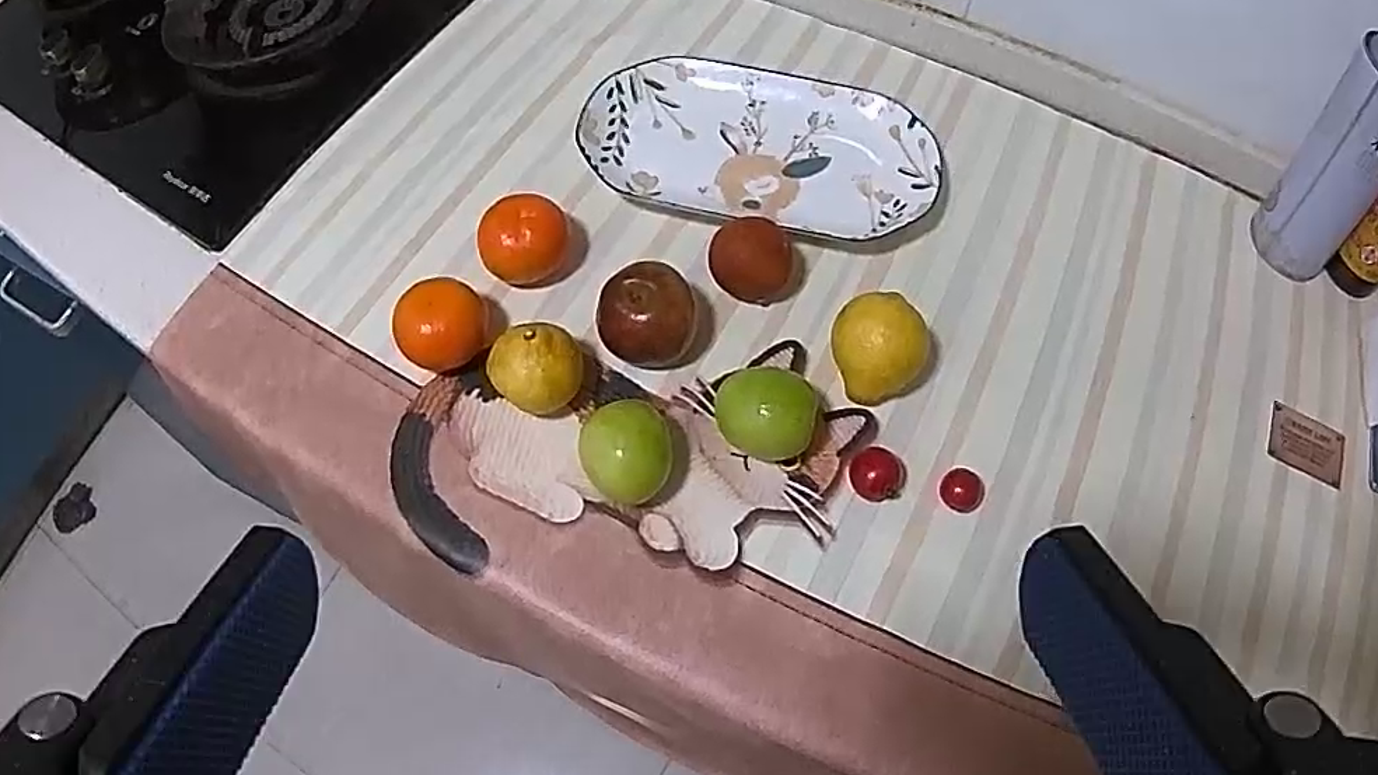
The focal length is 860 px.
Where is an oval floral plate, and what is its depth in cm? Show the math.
Pixel: (693, 135)
Edge pixels: (580, 114), (942, 180)
Apparent span = √((942 − 580)² + (180 − 114)²) = 368 px
Real span ≈ 27.9 cm
Distance = focal length × real span / apparent span = 860 × 27.9 / 368 = 65.2 cm
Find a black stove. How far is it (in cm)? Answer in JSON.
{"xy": [70, 59], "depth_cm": 72.3}
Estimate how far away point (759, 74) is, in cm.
67.3
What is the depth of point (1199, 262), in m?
0.589
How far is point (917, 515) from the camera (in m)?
0.489
